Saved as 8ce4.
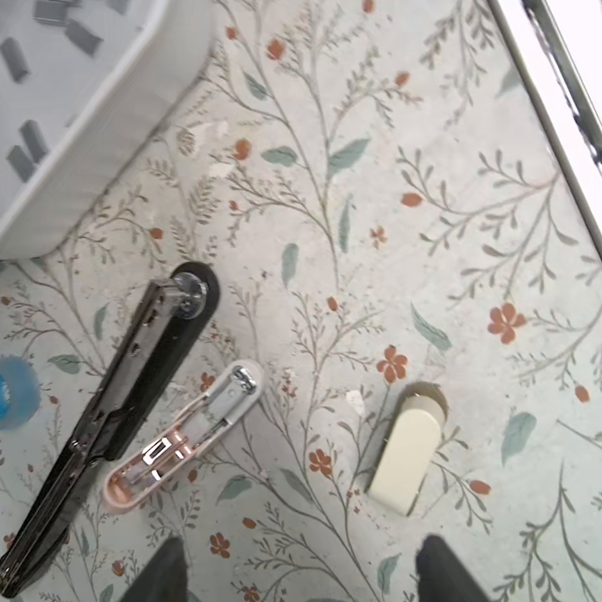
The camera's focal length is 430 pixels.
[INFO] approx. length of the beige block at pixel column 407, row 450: 59 millimetres
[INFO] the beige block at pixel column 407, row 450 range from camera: 214 millimetres
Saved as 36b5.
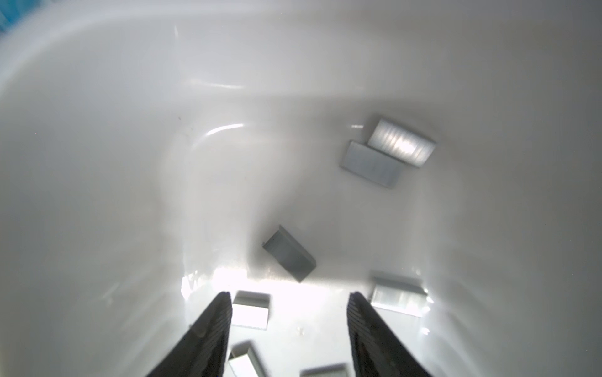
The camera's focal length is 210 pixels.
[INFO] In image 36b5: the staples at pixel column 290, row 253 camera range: 110 millimetres
